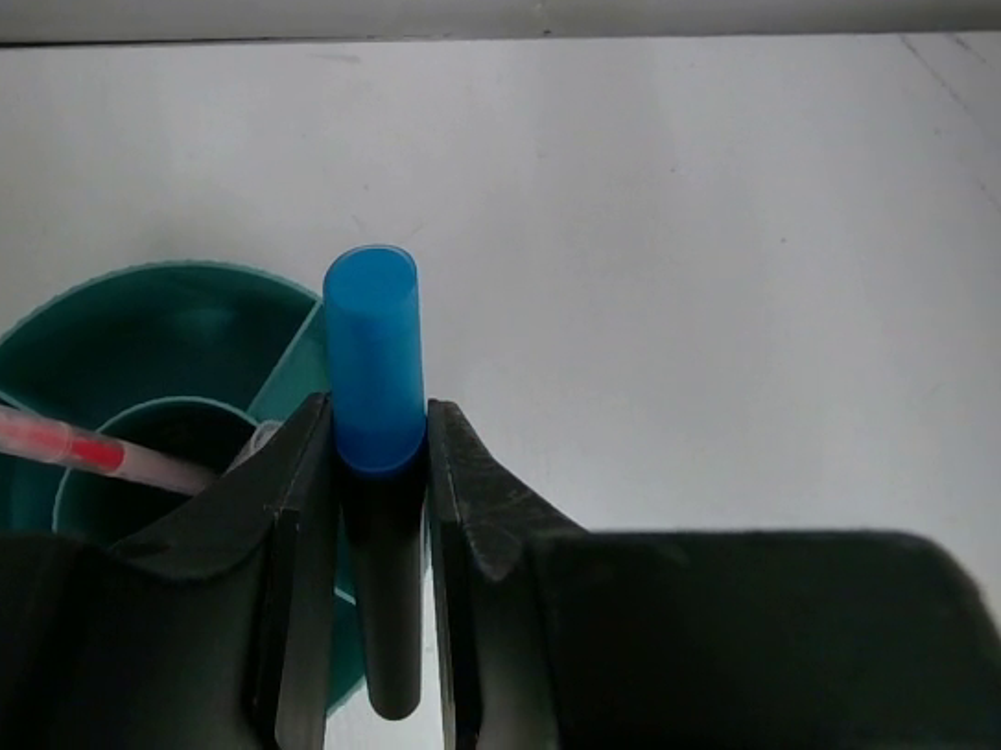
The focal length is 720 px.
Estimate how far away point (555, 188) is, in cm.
35.6
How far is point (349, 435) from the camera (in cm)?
11.3
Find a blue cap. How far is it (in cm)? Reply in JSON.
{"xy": [371, 284], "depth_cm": 10.5}
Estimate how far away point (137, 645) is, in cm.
4.0
